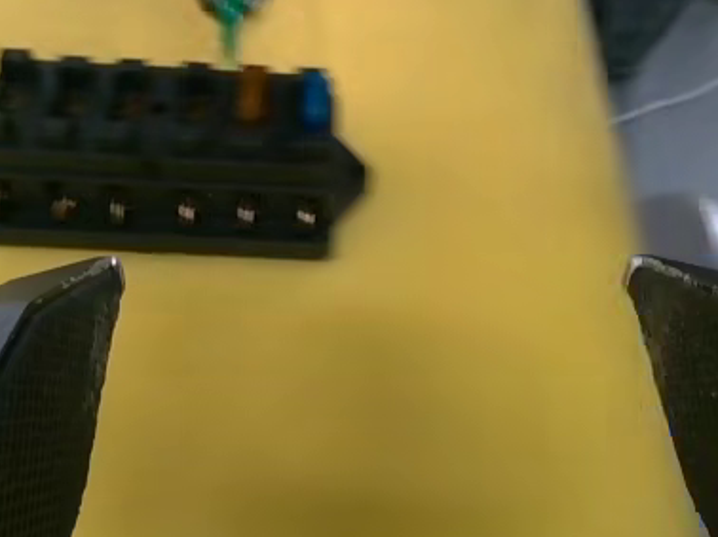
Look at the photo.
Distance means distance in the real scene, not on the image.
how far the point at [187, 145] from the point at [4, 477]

13.2 centimetres

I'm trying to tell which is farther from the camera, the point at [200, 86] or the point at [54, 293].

the point at [200, 86]

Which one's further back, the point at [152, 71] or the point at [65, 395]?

the point at [152, 71]

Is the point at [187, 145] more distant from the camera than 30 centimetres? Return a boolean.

false

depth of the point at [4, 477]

6.5 centimetres

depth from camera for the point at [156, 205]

19.7 centimetres

